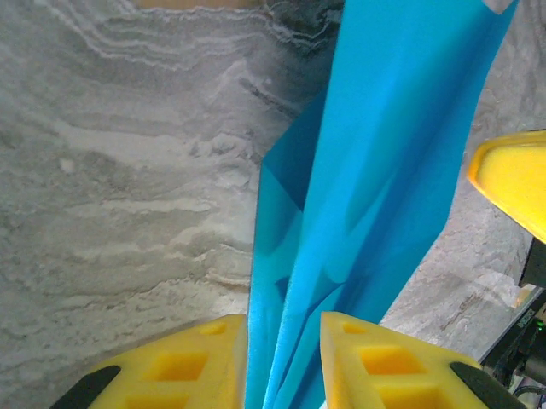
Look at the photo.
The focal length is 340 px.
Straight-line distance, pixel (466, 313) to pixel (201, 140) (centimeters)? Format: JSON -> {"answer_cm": 25.2}
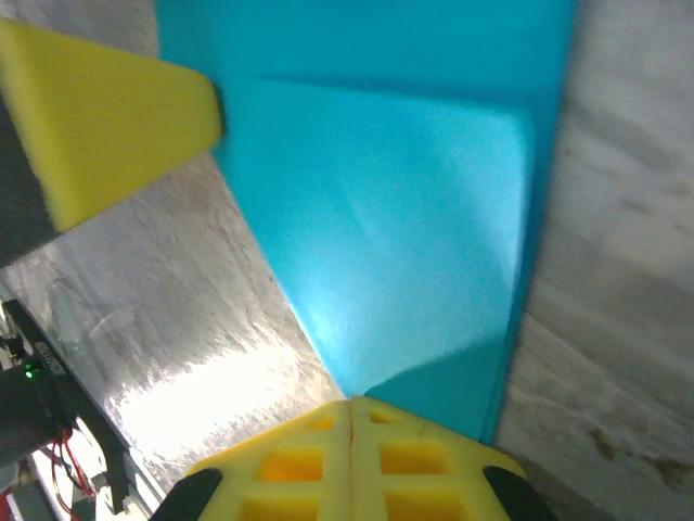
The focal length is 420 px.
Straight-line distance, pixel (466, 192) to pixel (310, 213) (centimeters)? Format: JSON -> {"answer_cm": 3.5}
